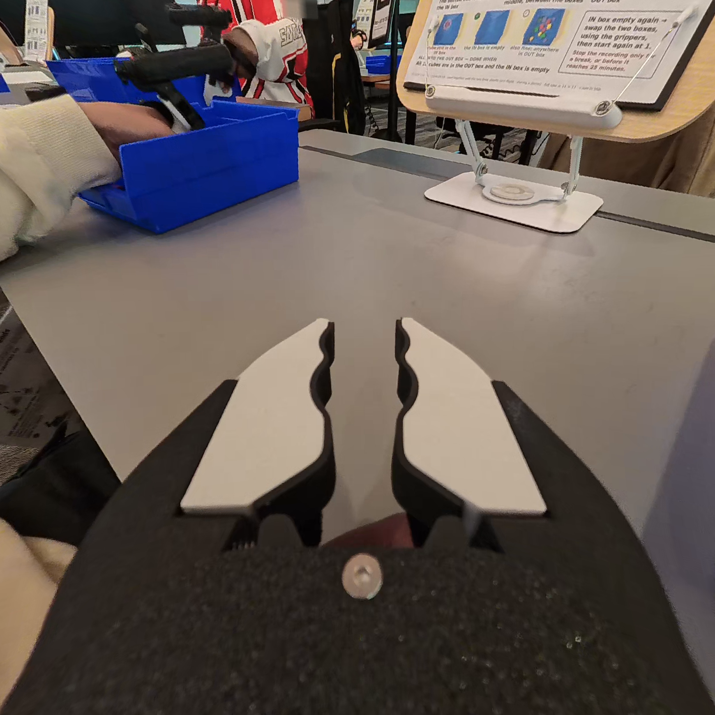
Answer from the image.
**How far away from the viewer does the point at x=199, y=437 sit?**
around 7.7cm

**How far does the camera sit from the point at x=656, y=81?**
around 28.2cm

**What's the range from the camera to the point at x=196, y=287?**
around 33.7cm

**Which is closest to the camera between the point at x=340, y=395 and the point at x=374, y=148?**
the point at x=340, y=395

